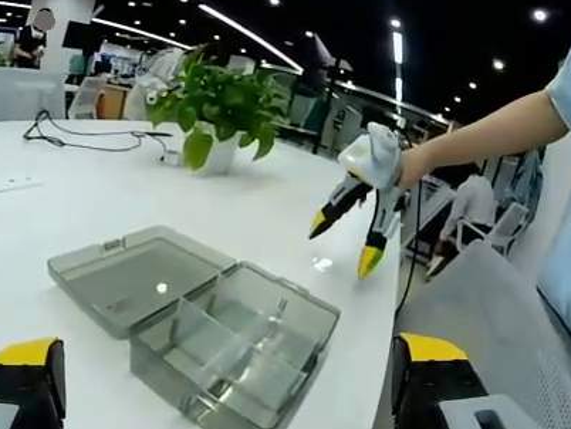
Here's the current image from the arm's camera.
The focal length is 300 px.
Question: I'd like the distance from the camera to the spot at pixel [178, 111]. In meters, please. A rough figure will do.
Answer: 0.62

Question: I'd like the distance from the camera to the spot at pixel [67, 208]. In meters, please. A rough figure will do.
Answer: 0.34

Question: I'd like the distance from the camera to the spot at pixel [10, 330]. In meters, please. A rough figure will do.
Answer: 0.15

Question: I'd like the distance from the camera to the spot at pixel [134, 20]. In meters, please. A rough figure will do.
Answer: 4.13

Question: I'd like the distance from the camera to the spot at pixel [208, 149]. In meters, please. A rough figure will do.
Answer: 0.66

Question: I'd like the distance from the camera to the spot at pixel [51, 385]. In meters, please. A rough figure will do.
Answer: 0.06

